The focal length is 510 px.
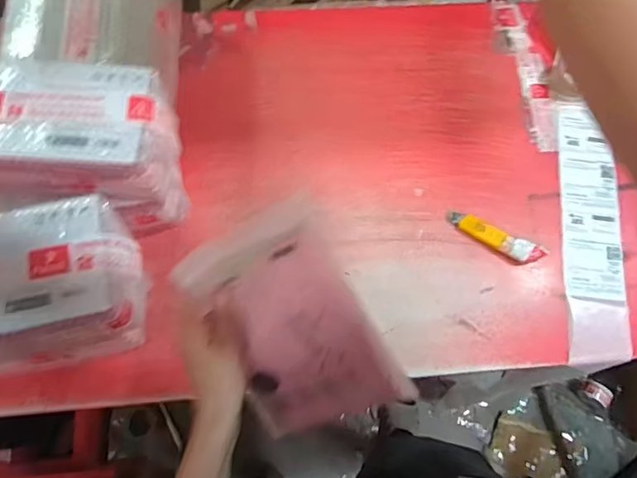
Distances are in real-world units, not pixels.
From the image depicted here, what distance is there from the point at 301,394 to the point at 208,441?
10.9 centimetres

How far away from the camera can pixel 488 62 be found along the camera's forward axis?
0.975 meters

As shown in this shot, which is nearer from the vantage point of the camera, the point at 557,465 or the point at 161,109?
the point at 161,109

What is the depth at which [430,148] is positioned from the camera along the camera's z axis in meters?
0.938

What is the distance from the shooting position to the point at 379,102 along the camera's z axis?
3.190 ft

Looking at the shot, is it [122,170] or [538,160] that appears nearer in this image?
[122,170]

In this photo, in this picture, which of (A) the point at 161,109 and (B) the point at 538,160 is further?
(B) the point at 538,160

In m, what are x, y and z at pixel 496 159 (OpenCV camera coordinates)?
(0.326, -0.146, 0.937)

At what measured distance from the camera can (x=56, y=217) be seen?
61.0cm

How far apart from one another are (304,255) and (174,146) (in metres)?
0.309

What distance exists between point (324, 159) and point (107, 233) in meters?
0.426

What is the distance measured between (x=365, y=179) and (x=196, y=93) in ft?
1.134

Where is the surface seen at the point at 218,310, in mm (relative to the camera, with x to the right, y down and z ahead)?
(-108, 78, 555)

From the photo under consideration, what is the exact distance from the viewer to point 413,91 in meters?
0.976

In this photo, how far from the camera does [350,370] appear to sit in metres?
0.518

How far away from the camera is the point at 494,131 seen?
37.33 inches

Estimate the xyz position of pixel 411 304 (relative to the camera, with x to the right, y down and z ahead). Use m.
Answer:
(0.152, 0.107, 0.837)

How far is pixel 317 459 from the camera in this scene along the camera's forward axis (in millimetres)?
1526

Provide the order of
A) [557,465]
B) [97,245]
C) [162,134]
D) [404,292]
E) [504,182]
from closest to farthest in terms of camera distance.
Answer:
[97,245], [162,134], [404,292], [504,182], [557,465]

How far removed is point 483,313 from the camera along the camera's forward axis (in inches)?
32.78

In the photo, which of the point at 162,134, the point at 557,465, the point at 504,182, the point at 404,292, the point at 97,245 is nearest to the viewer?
the point at 97,245

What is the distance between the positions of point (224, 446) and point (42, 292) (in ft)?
0.888

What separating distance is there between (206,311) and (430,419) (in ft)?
4.243
